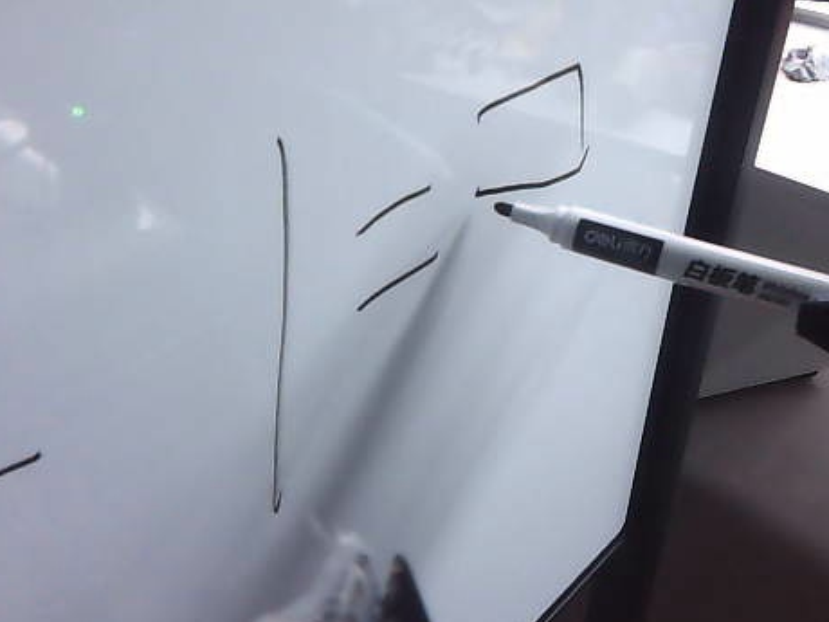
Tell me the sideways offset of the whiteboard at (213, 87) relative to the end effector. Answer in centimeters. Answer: left 4.9
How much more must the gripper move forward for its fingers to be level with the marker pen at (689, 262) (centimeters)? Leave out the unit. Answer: 16.5
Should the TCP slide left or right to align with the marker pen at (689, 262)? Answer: right
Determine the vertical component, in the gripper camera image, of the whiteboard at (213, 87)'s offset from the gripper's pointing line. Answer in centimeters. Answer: up 2.1
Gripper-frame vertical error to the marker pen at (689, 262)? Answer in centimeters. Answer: down 4.8
